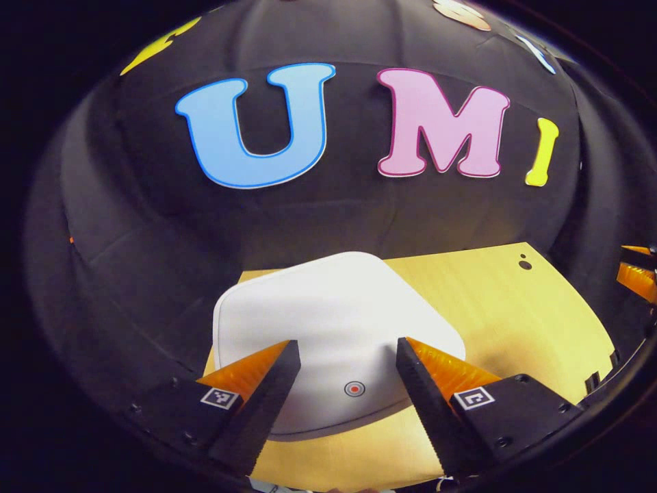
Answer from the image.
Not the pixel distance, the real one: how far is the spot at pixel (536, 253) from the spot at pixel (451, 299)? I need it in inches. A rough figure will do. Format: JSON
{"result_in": 21}
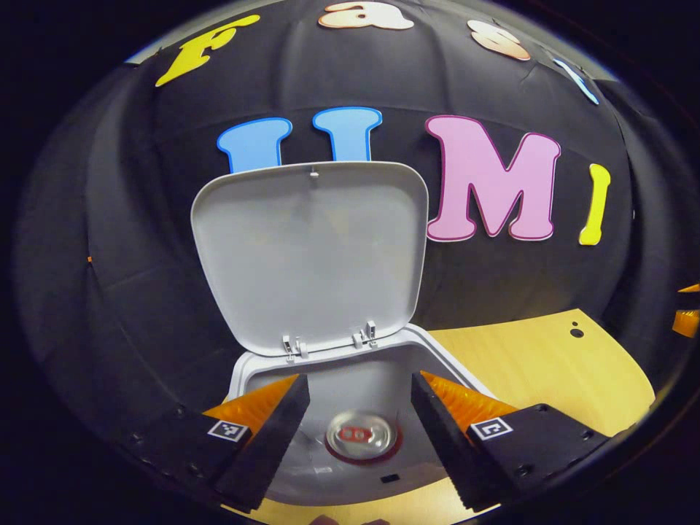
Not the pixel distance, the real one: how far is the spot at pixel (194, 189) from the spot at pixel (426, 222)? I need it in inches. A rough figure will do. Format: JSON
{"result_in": 20}
